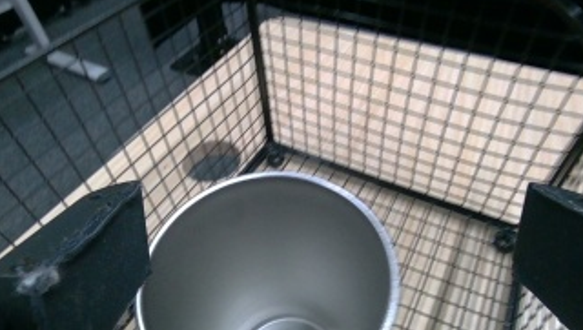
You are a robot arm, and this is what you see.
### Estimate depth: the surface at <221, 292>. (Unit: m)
0.188 metres

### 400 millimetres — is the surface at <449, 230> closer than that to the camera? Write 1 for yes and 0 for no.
1

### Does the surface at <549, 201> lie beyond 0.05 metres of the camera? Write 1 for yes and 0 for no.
1

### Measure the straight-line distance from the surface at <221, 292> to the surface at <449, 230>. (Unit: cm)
16.9 centimetres

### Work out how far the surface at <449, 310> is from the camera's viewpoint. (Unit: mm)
236 millimetres

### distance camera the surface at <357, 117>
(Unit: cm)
36.8 centimetres

